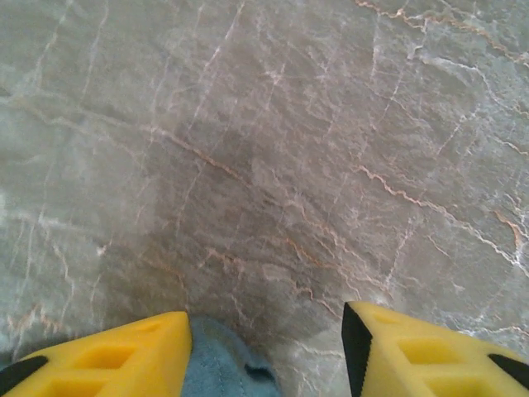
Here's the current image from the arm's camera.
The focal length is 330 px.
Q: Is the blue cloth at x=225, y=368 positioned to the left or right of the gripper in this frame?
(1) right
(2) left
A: 2
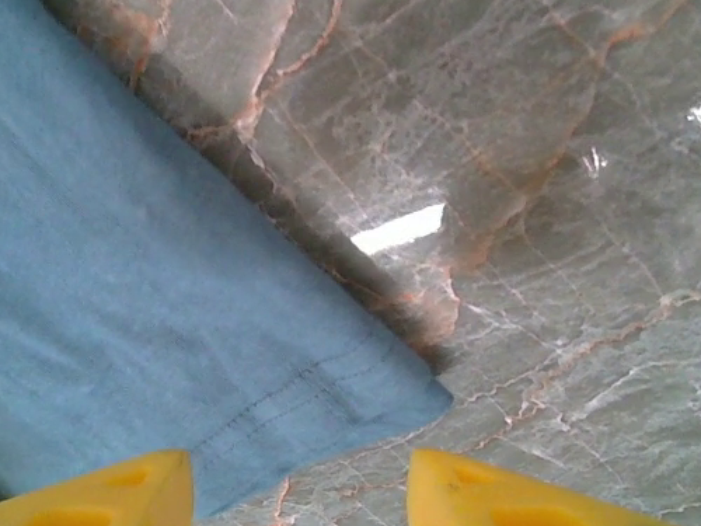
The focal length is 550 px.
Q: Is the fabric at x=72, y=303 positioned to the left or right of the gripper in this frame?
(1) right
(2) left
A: 2
